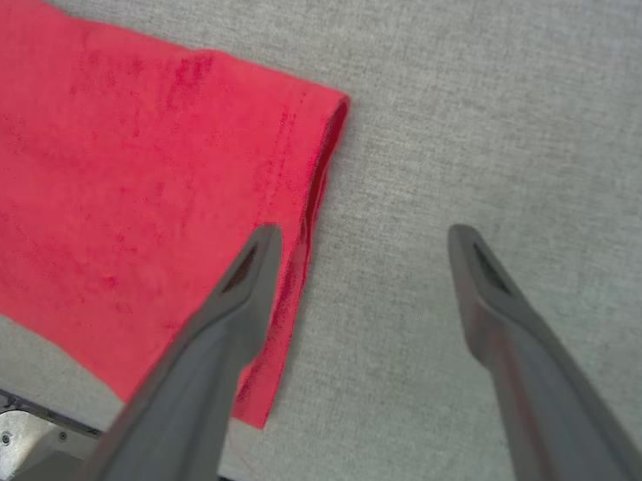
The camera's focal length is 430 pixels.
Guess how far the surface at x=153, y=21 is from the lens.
about 0.157 m
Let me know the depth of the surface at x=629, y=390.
about 0.138 m
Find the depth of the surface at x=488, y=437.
about 0.150 m
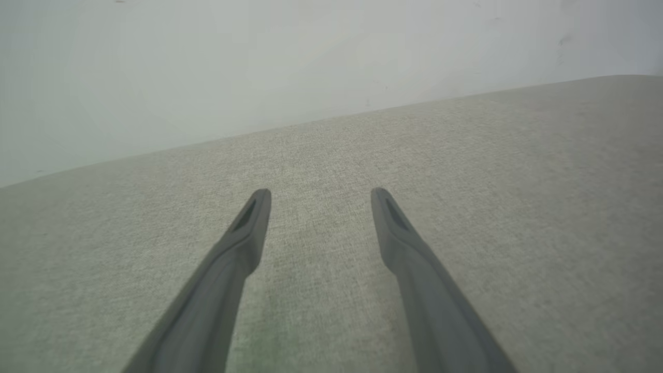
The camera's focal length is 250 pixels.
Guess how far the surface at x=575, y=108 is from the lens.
about 0.260 m
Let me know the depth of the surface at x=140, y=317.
about 0.115 m
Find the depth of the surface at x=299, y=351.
about 0.099 m
